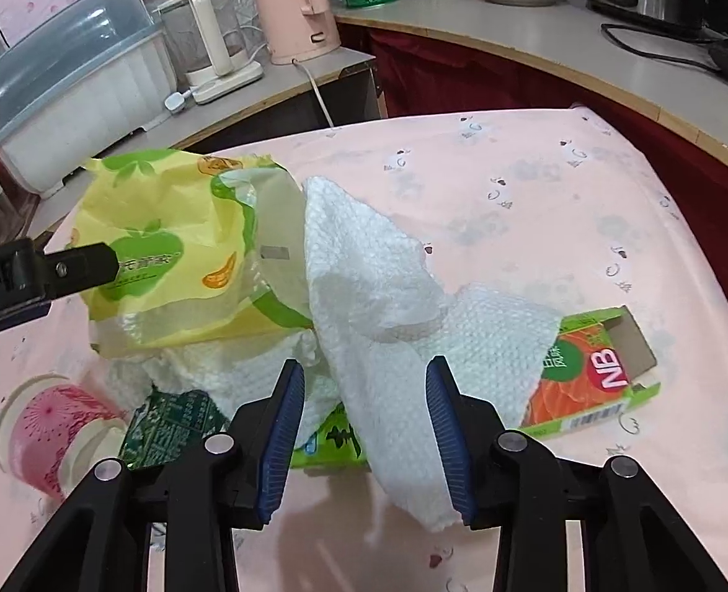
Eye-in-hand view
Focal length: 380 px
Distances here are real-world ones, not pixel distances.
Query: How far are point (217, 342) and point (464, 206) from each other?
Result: approx. 17.8 cm
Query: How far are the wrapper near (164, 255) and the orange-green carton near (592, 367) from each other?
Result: approx. 19.4 cm
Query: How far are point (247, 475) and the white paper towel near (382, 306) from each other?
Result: approx. 9.7 cm
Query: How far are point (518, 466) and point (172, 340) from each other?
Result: approx. 12.8 cm
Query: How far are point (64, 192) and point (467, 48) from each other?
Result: approx. 72.6 cm
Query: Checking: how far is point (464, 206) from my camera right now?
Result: approx. 24.5 cm
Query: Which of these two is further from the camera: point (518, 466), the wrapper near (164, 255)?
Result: the wrapper near (164, 255)
